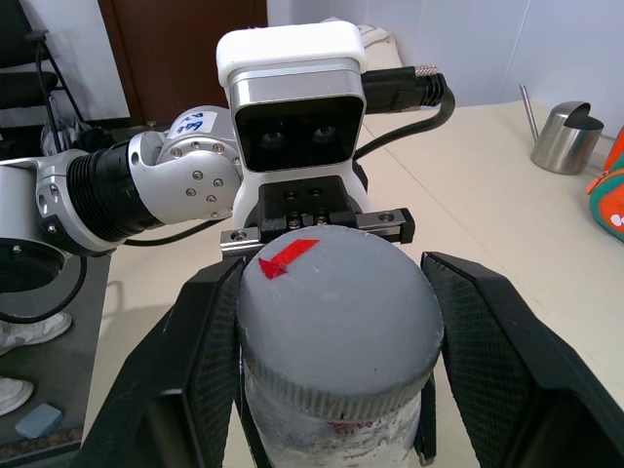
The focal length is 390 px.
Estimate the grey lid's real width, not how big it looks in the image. 45 millimeters
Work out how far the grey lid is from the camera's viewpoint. 80 millimeters
